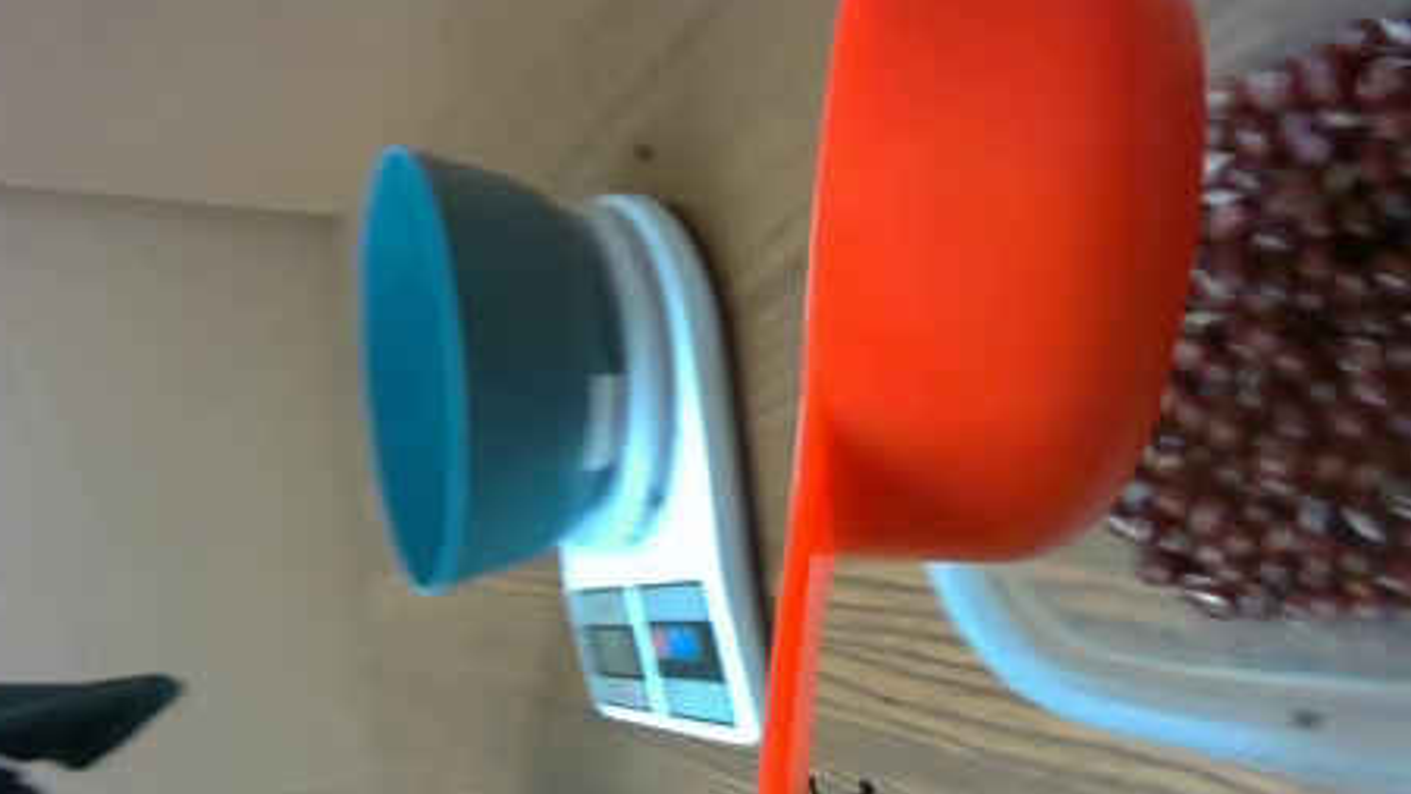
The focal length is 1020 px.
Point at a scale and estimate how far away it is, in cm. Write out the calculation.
Location: (653, 557)
Edge pixels: (606, 195), (682, 733)
Size in the image = √((682 − 606)² + (733 − 195)²) = 543 px
True size ≈ 21.3 cm
Depth = focal length × true size / size in the image = 1020 × 21.3 / 543 = 40.0 cm
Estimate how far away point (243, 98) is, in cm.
76.9
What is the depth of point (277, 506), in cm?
105.5
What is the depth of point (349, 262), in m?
1.069
